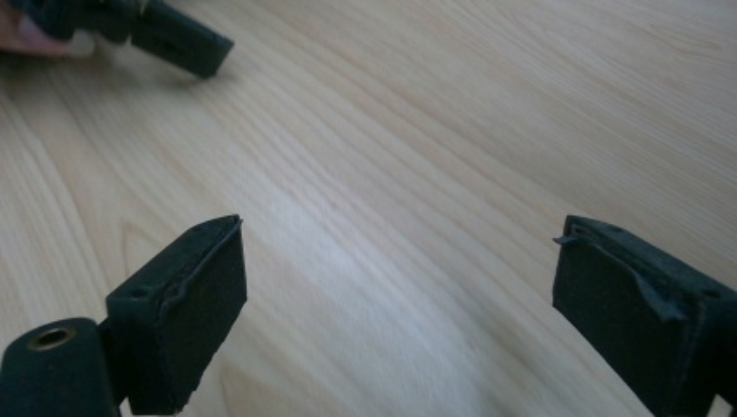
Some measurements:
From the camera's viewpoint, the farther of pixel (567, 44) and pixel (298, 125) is pixel (567, 44).
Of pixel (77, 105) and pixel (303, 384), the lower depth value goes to pixel (303, 384).
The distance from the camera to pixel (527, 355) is 11.8 centimetres.
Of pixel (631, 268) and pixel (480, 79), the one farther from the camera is pixel (480, 79).
